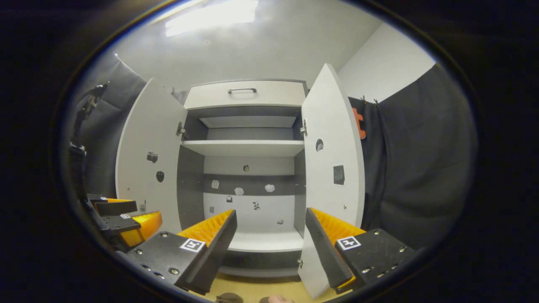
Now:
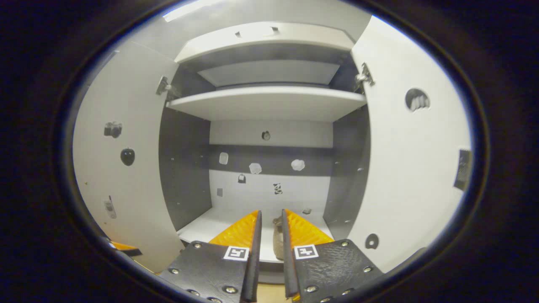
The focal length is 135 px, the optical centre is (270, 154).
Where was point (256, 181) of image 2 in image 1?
[240, 200]
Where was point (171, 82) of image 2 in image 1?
[184, 126]
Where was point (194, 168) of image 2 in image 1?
[193, 190]
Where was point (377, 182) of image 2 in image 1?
[311, 190]
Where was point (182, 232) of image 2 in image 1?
hidden
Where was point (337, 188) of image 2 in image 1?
[299, 203]
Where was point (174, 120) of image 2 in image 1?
[184, 154]
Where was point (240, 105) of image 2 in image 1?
[230, 148]
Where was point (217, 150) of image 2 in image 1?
[210, 178]
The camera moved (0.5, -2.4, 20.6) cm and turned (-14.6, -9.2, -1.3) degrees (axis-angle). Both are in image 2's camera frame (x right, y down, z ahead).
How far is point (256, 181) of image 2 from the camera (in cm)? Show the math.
In image 1: (240, 200)
Lens distortion: too large to triangulate
Estimated depth ~ 51.3 cm
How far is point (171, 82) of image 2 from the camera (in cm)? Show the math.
In image 1: (184, 126)
Lens distortion: too large to triangulate
Estimated depth ~ 25.2 cm
